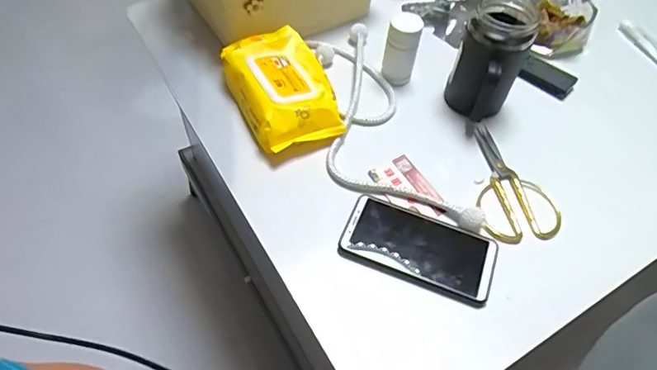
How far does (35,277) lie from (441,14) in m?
1.793

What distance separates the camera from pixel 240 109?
1.886ft

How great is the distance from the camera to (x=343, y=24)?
0.721 meters

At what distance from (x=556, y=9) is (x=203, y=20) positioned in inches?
21.82

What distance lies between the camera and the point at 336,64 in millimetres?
660

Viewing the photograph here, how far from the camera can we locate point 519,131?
0.599 m

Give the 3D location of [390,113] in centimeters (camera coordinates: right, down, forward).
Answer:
(8.1, -9.3, 60.8)

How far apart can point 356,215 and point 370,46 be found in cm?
29.4

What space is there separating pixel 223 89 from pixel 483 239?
1.207 ft

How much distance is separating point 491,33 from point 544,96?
0.462 ft

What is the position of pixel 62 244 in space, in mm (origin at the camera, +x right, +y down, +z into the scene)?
(-1137, 256, 2003)

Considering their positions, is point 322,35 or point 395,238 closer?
point 395,238

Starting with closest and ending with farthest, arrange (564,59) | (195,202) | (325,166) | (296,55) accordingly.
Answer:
(325,166) → (296,55) → (564,59) → (195,202)

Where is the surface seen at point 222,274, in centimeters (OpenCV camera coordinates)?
(-27.3, 23.0, 120.4)

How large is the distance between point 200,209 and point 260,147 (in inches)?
26.04

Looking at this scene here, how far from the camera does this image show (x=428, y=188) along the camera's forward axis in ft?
1.803

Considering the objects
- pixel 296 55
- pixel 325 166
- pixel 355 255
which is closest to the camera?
pixel 355 255

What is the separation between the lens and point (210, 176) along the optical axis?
100.9cm

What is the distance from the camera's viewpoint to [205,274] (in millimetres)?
1252

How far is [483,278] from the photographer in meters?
0.466

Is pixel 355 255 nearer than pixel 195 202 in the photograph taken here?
Yes

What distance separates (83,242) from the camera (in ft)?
6.637

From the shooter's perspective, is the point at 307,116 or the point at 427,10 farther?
the point at 427,10
